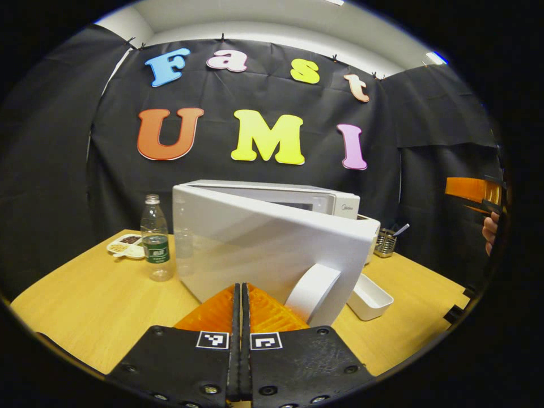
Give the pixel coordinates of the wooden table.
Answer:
(101, 306)

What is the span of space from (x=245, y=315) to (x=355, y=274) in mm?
82

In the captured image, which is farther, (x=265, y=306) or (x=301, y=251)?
(x=301, y=251)

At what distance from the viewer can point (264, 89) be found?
75.0 centimetres

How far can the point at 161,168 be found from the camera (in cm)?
63.9

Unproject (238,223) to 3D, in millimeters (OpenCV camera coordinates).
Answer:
(-33, 22, 176)

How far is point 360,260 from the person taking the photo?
0.111m

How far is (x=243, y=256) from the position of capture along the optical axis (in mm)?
175

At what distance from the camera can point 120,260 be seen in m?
0.330

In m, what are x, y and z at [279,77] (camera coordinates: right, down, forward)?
(0.070, -0.772, 0.758)

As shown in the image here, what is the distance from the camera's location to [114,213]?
574 mm

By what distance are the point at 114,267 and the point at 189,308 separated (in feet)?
0.813

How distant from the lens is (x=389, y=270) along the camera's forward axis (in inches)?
17.46

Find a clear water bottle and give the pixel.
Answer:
(156, 241)

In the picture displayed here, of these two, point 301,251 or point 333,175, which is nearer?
point 301,251

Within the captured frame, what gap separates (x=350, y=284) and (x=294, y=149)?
0.780m

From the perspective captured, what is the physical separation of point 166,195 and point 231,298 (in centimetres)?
68.9

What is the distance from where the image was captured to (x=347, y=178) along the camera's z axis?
854 mm

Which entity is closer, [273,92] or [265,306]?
[265,306]

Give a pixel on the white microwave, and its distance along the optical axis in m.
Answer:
(317, 199), 0.375 m
